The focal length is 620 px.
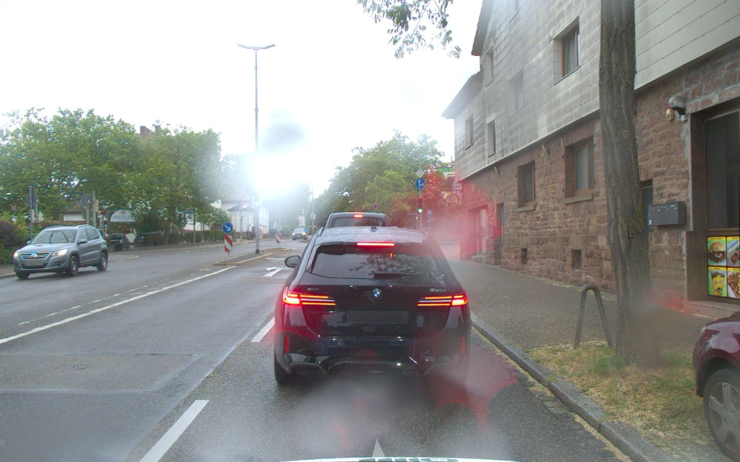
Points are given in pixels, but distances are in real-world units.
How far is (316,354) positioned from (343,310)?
413 millimetres

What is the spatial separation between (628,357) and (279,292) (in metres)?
3.20

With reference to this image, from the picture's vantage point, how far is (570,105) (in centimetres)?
1419

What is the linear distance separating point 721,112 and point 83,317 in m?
10.6

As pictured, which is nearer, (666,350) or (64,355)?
(666,350)

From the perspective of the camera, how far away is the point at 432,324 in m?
5.28

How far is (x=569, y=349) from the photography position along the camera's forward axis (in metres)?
7.20

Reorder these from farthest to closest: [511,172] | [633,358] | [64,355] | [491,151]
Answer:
[491,151], [511,172], [64,355], [633,358]

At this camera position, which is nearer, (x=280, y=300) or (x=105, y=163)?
(x=280, y=300)

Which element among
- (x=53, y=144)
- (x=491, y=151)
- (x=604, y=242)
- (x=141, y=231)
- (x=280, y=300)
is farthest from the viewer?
(x=141, y=231)

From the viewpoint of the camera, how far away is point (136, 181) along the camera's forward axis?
53998mm

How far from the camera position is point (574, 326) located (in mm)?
8884

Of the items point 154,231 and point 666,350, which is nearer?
point 666,350

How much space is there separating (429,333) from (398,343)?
0.99ft

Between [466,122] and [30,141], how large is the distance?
46.9 m

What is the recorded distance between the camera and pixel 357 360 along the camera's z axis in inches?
205

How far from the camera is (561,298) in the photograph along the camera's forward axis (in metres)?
12.2

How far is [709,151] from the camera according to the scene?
32.2ft

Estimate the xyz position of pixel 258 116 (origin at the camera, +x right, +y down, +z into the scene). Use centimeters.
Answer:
(-606, -543, 3205)

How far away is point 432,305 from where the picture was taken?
17.4 ft

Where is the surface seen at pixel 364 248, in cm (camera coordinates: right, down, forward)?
(-10, 17, 531)

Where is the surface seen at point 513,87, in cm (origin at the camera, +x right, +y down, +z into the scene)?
(420, -411, 1910)

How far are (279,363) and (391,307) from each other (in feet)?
3.42
